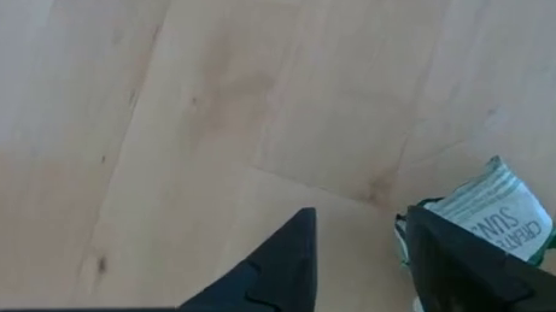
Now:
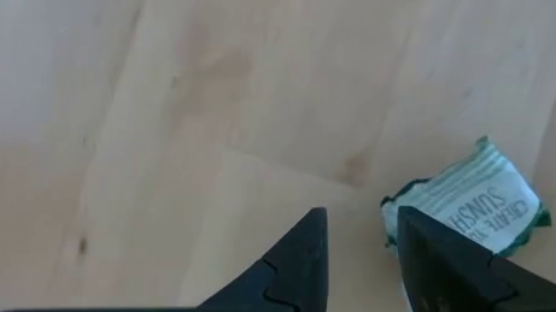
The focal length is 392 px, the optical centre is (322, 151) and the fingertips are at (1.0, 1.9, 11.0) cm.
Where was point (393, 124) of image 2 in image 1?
[416, 144]
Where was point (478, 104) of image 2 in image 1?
[502, 123]
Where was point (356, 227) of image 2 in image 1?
[373, 245]
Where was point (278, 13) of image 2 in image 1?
[299, 31]
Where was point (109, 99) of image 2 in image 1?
[128, 117]
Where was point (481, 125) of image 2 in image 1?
[506, 145]
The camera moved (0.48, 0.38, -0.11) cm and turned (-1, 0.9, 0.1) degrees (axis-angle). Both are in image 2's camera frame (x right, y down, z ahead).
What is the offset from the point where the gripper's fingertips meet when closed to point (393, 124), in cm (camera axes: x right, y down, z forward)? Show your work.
Same point in image 1: (416, 144)
Lens distortion: small
With the camera's turn undone = (416, 144) rotated by (1, -0.9, -0.1) degrees = (410, 137)
Shift in x = 410 - 393 = 17 px
Pixels from centre = 410 - 322 = 88 px
Depth = (focal length * move right - pixels from centre * move ahead) / shift = (392 * 0.48 - 88 * (-0.11)) / 17 = (188.16 - (-9.68)) / 17 = 197.84 / 17 = 11.6 cm
Right of the camera = (x - centre x) * depth / focal length = (393 - 322) * 11.6 / 392 = 2.1 cm
Down from the camera = (y - centre y) * depth / focal length = (124 - 151) * 11.6 / 392 = -0.8 cm
Offset = (right, down, depth) - fingertips = (2.1, -0.8, 11.6) - (1.0, 1.9, 11.0) = (1.1, -2.7, 0.6) cm
Would the fingertips close on that exact spot? no
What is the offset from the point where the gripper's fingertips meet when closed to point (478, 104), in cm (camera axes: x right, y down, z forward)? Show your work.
Same point in image 1: (502, 123)
Lens distortion: small
With the camera's turn undone = (502, 123) rotated by (1, -0.9, -0.1) degrees = (495, 116)
Shift in x = 495 - 478 = 17 px
Pixels from centre = 495 - 322 = 173 px
Depth = (focal length * move right - pixels from centre * move ahead) / shift = (392 * 0.48 - 173 * (-0.11)) / 17 = (188.16 - (-19.03)) / 17 = 207.19 / 17 = 12.2 cm
Right of the camera = (x - centre x) * depth / focal length = (478 - 322) * 12.2 / 392 = 4.9 cm
Down from the camera = (y - centre y) * depth / focal length = (104 - 151) * 12.2 / 392 = -1.5 cm
Offset = (right, down, depth) - fingertips = (4.9, -1.5, 12.2) - (1.0, 1.9, 11.0) = (3.9, -3.4, 1.2) cm
Would the fingertips close on that exact spot? no
